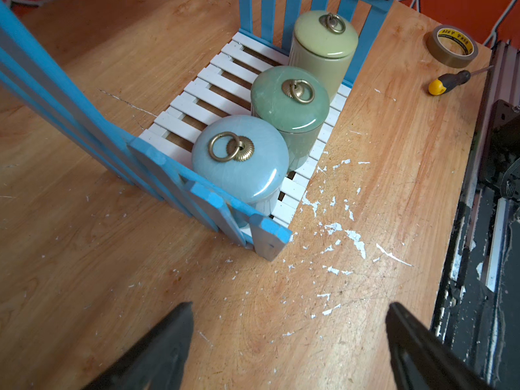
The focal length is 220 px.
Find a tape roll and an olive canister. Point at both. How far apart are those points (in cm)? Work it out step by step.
Tape roll: at (456, 38), depth ≈ 48.2 cm
Olive canister: at (325, 35), depth ≈ 24.6 cm
Gap across the image ≈ 36.1 cm
Depth gap = 48.2 − 24.6 = 23.6 cm
Distance = √(gap across the image² + depth gap²) = √(36.1² + 23.6²) = 43.1 cm
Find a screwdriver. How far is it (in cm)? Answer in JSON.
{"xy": [445, 83], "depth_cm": 38.8}
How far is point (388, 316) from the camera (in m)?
0.090
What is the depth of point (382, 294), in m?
0.260
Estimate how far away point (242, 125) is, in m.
0.181
